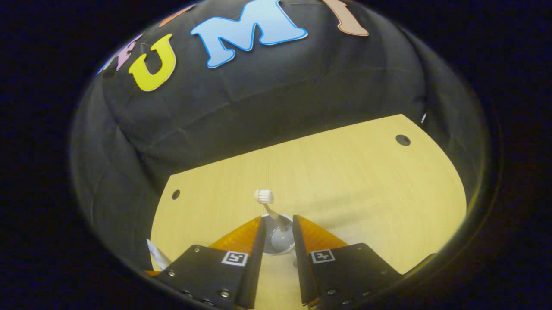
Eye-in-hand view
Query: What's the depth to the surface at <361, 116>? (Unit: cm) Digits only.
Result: 48
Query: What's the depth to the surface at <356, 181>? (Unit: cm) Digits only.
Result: 29
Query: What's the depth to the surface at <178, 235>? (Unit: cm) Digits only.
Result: 31
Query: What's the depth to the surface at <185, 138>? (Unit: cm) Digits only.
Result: 61
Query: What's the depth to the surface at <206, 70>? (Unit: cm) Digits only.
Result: 37
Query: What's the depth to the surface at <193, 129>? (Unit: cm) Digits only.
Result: 57
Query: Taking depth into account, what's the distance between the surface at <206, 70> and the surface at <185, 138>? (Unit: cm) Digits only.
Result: 39
